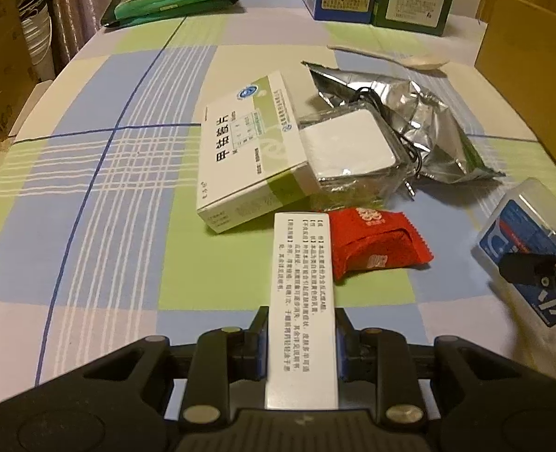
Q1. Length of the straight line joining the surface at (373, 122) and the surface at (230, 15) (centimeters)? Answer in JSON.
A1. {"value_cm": 37.5}

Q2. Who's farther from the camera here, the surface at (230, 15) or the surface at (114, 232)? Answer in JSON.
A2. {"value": "surface at (230, 15)"}

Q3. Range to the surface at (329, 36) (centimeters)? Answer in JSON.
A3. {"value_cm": 42.7}

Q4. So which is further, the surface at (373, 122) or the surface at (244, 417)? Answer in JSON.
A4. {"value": "surface at (373, 122)"}

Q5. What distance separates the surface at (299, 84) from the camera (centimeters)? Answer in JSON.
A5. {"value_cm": 33.8}

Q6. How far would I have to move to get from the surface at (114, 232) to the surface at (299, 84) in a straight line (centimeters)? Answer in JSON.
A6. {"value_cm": 23.4}

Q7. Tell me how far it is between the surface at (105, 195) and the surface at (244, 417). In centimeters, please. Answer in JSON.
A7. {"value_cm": 22.2}

